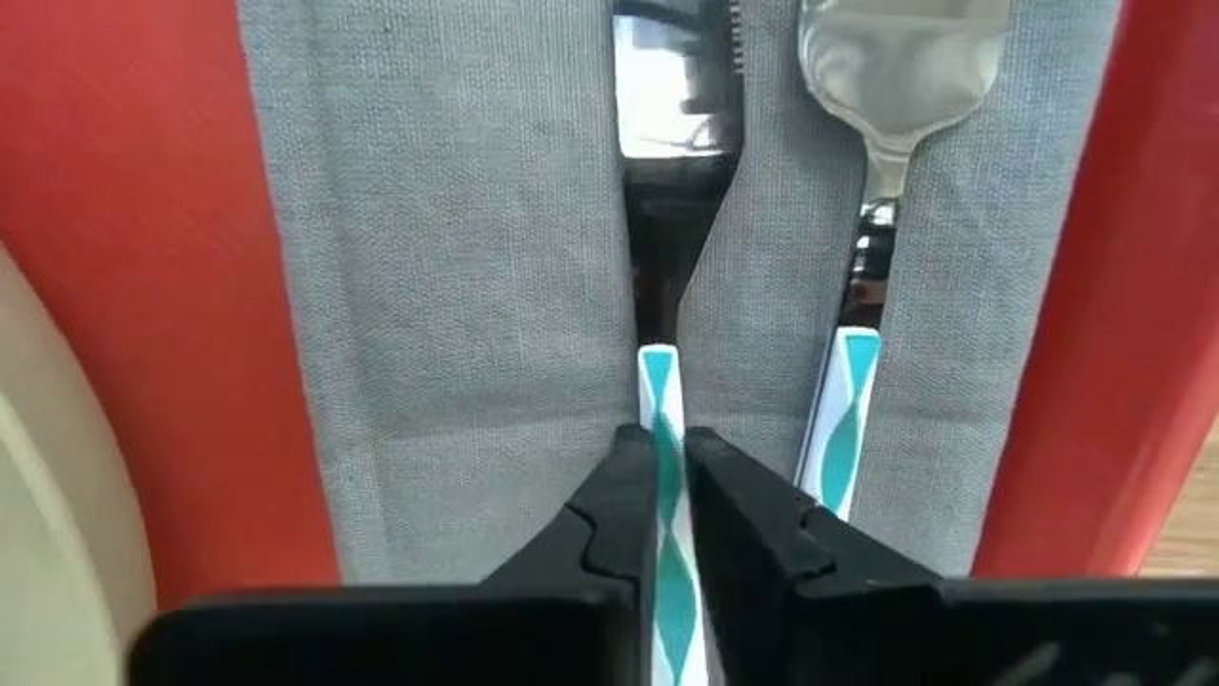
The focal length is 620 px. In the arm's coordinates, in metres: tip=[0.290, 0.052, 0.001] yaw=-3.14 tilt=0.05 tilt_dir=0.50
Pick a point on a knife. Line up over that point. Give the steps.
Knife: pixel (671, 227)
Spot straight below the gripper: (680, 439)
Offset right in the picture ≈ -0.003 m
Offset up in the picture ≈ 0.038 m
Picture right, in the arm's axes = (cos(yaw), sin(yaw)) = (cos(-3.14), sin(-3.14)) = (-1.000, -0.002)
Picture up, in the arm's axes = (-sin(yaw), cos(yaw)) = (0.002, -1.000)
Move = offset right * picture right + offset up * picture up = -0.003 * (-1.000, -0.002) + 0.038 * (0.002, -1.000) = (0.003, -0.038) m
Goal = tip + move = (0.290, 0.052) + (0.003, -0.038) = (0.293, 0.014) m
Length of the move = sqrt(0.003^2 + (-0.038)^2) = 0.038 m
Lined up before moving (within 0.02 m)? 0.038 >= 0.02, so no
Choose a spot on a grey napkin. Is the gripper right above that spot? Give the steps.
Grey napkin: pixel (458, 286)
Spot straight below the gripper: (680, 439)
Offset right in the picture ≈ -0.038 m
Offset up in the picture ≈ 0.029 m
Picture right, in the arm's axes = (cos(yaw), sin(yaw)) = (cos(-3.14), sin(-3.14)) = (-1.000, -0.002)
Picture up, in the arm's axes = (-sin(yaw), cos(yaw)) = (0.002, -1.000)
Move = offset right * picture right + offset up * picture up = -0.038 * (-1.000, -0.002) + 0.029 * (0.002, -1.000) = (0.038, -0.029) m
Goal = tip + move = (0.290, 0.052) + (0.038, -0.029) = (0.328, 0.023) m
Length of the move = sqrt(0.038^2 + (-0.029)^2) = 0.048 m
Lined up (within 0.02 m)? 0.048 >= 0.02, so no
